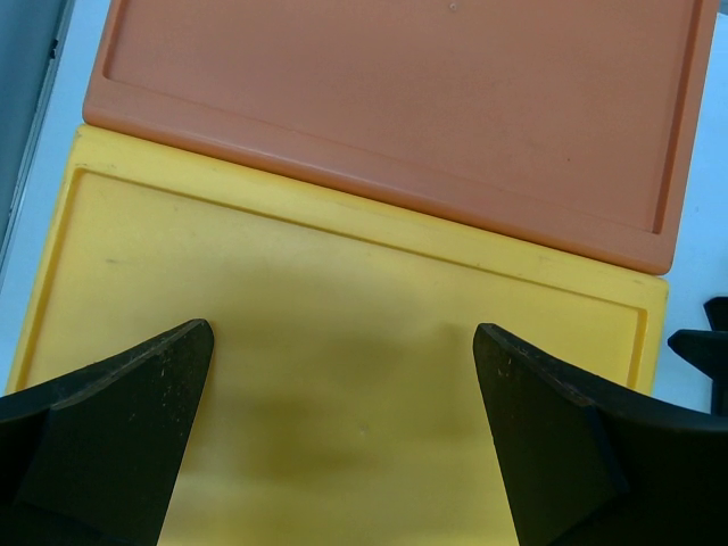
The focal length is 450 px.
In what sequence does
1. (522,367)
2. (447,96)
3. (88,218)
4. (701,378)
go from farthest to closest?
(701,378) → (447,96) → (88,218) → (522,367)

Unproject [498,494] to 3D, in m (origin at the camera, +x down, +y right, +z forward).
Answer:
(0.082, 0.053, 0.168)

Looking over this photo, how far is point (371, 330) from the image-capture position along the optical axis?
161 mm

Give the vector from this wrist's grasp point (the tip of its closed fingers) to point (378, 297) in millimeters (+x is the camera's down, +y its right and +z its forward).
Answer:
(-11, 12, 13)

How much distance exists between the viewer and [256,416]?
0.153 m

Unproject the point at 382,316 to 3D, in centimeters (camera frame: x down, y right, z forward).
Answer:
(1.3, 0.8, 16.2)

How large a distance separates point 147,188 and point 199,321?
4.9 centimetres

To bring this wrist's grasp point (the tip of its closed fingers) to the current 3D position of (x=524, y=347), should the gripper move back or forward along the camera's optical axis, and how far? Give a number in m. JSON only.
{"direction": "back", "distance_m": 0.032}

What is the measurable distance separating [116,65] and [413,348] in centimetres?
14.0

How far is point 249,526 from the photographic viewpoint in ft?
0.497

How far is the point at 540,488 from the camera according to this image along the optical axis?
98 millimetres

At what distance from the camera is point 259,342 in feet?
0.506

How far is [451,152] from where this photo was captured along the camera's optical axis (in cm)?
16.8

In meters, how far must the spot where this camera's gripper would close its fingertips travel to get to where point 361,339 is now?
0.014

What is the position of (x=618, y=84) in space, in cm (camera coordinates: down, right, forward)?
(-8.1, 10.7, 18.2)

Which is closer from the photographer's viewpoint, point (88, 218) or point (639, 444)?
point (639, 444)

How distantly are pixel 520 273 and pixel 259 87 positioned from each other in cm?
11.7

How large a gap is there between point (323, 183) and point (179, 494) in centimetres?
11.7

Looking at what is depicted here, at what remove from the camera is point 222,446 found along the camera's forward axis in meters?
0.151

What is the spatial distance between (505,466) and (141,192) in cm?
14.1

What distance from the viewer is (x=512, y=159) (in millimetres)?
172

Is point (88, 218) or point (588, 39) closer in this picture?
point (88, 218)

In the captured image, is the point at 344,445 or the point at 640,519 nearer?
the point at 640,519

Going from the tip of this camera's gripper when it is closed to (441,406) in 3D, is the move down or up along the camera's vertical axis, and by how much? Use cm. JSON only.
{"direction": "down", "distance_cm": 3.0}

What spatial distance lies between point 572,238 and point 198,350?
14.4 cm

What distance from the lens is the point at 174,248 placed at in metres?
0.150

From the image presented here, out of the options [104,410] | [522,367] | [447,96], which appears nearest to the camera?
[104,410]
